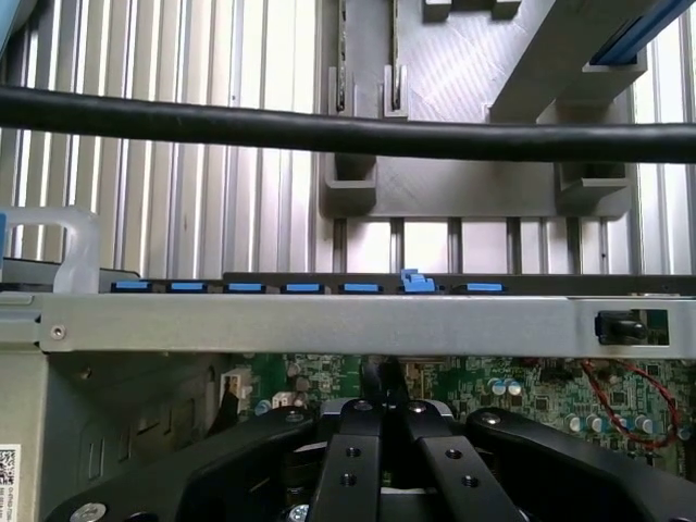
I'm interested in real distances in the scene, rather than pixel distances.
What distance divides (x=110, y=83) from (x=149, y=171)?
7.6 centimetres

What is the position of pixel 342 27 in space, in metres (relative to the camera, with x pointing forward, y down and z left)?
(0.287, -0.161, 0.004)

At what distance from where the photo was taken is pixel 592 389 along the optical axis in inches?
10.16

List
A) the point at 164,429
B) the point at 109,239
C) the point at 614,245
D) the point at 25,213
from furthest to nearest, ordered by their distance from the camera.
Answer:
the point at 109,239 → the point at 614,245 → the point at 164,429 → the point at 25,213

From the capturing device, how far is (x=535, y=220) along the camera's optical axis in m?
0.291

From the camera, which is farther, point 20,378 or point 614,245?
point 614,245

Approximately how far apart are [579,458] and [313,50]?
30.4cm

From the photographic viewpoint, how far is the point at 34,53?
32.3cm

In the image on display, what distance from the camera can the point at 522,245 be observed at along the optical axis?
0.290 meters

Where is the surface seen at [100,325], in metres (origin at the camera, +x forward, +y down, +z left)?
(0.125, 0.018, 0.073)

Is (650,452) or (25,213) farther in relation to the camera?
(650,452)

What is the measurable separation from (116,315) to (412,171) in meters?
0.218

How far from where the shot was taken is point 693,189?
0.287m

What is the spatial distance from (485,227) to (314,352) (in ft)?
0.677

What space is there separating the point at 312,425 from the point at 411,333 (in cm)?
3.6

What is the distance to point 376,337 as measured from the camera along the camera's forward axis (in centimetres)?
12.0

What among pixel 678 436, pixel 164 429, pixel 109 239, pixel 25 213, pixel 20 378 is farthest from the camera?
pixel 109 239

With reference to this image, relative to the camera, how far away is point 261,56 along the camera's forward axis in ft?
1.022

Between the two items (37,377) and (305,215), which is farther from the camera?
(305,215)

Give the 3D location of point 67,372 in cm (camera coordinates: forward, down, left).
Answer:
(13.7, 3.5, 9.1)

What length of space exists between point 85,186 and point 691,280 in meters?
0.414

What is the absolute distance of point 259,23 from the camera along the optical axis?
0.314 m

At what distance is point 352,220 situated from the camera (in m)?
0.297
